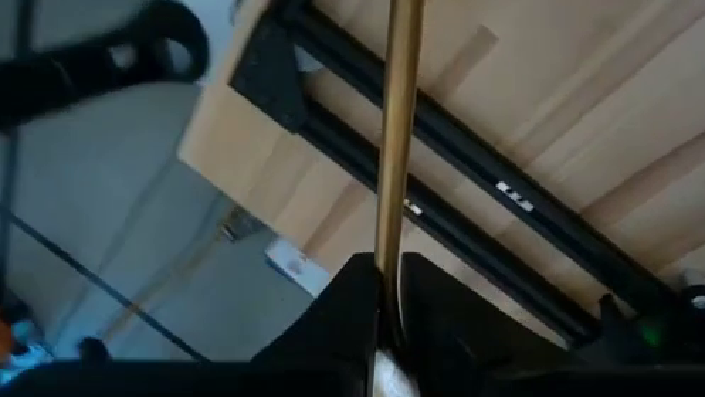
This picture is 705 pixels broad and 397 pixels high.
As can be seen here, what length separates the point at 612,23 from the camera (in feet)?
0.804

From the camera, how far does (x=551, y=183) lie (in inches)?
11.99

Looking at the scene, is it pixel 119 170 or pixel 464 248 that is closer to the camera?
pixel 464 248

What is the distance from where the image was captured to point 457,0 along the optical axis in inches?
10.42

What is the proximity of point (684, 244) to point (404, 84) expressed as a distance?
29.5 cm

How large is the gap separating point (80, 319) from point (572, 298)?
9.072 ft

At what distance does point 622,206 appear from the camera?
296mm

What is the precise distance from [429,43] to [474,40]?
0.027 m

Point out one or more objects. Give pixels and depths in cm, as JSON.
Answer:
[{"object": "slim gold spoon", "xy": [396, 107], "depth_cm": 9.1}]

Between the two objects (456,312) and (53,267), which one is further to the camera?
(53,267)

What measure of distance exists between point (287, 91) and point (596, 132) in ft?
0.643

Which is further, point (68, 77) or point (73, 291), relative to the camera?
point (73, 291)

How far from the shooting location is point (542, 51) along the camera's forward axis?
0.264m

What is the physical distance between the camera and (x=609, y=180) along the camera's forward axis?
0.290 metres

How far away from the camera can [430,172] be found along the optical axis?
0.327m

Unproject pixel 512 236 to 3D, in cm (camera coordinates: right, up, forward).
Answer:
(11.5, -2.7, 32.9)

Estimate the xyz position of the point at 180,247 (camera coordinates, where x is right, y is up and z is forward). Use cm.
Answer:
(-69.7, -19.9, 186.8)

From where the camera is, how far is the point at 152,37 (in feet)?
4.007
